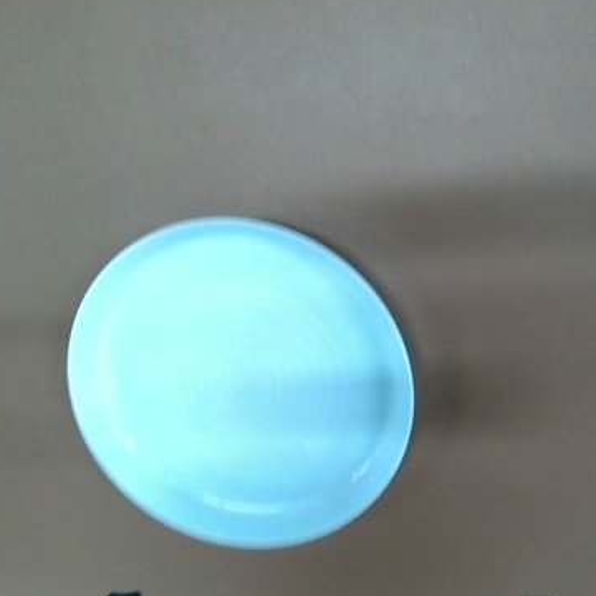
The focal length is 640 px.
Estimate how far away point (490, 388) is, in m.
0.35
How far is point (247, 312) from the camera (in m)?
0.34
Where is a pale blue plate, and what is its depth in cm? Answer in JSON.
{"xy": [240, 376], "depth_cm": 35.2}
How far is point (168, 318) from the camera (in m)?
0.34
